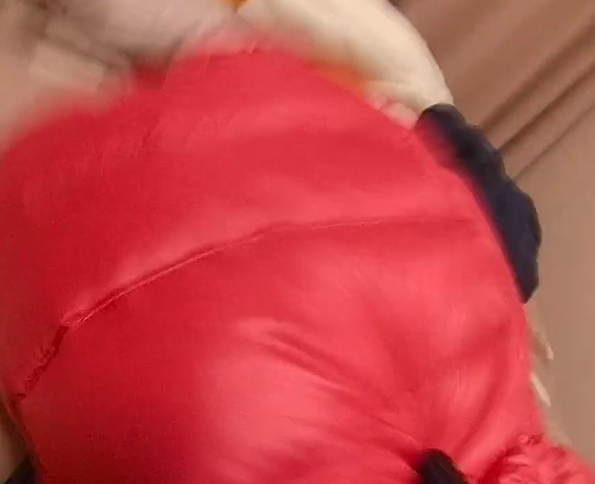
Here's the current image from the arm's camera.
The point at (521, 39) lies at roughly 1068 millimeters from the camera.
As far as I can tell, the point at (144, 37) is 329 millimeters from the camera.
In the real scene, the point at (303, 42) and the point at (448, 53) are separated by 777 millimeters, point to point.
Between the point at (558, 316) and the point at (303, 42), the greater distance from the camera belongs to the point at (558, 316).
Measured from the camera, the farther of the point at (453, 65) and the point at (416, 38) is the point at (453, 65).
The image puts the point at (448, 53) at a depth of 1106 millimeters.
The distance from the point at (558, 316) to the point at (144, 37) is 1195 millimeters.
